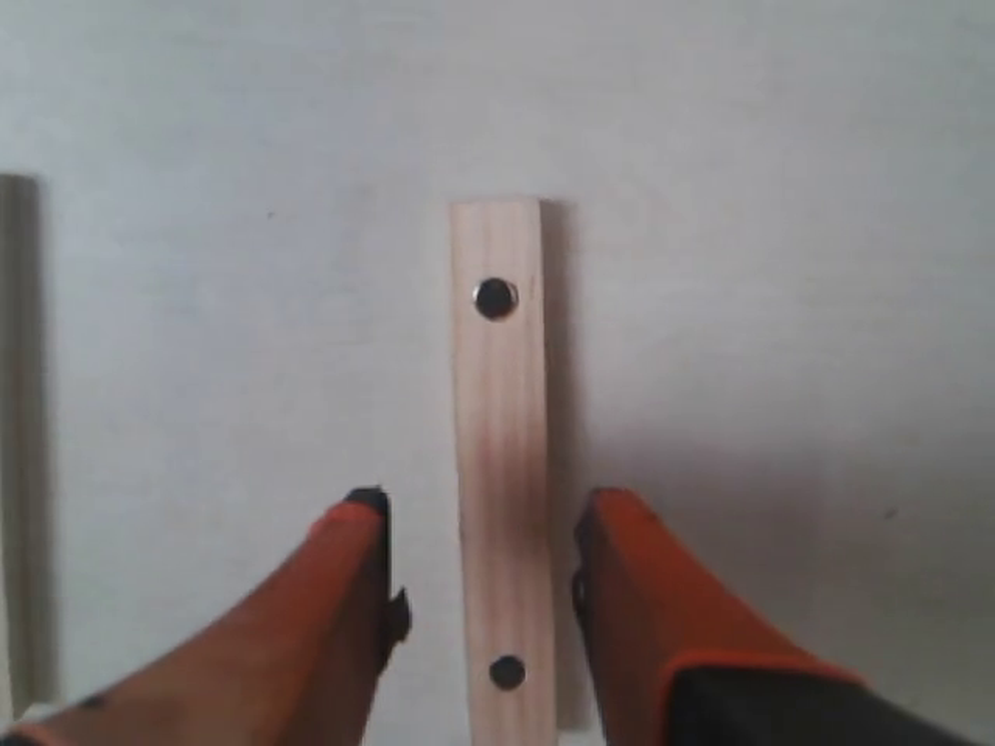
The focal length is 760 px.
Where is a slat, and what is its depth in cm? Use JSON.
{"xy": [499, 356], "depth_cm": 14.1}
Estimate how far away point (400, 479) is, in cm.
15.6
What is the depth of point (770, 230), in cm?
14.6
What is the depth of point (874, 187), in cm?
14.4
